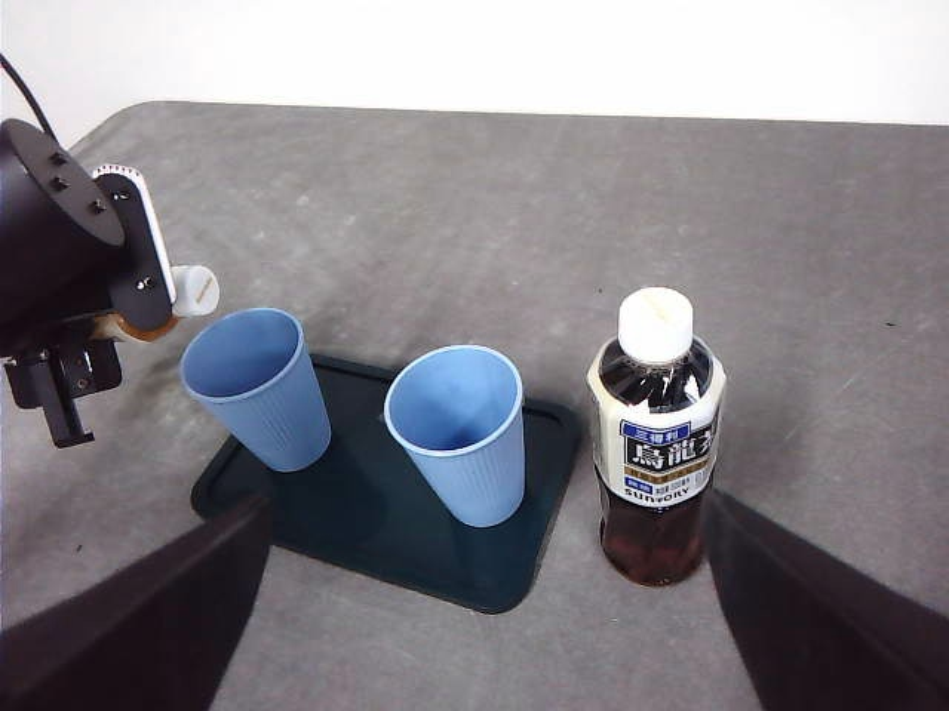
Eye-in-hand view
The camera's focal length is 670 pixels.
In m, how far is the bottle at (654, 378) from the fingertips along x, y and z, given camera axes x right, y down, z forward? Positive values mean it lies in that axis's positive direction from the fingertips.
Answer:
(0.072, -0.019, 0.166)
